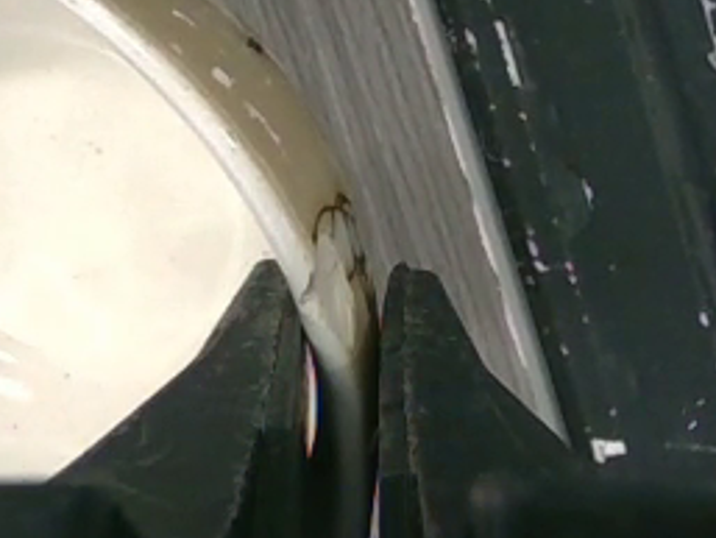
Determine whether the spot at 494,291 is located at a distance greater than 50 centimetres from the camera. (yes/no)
No

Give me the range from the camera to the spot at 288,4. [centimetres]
Depth: 31.6 centimetres.

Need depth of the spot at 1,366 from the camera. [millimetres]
176 millimetres.

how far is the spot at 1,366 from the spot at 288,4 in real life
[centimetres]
The distance is about 16.6 centimetres.

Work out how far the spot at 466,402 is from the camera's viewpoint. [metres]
Roughly 0.097 metres.

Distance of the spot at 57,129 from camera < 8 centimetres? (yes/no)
No

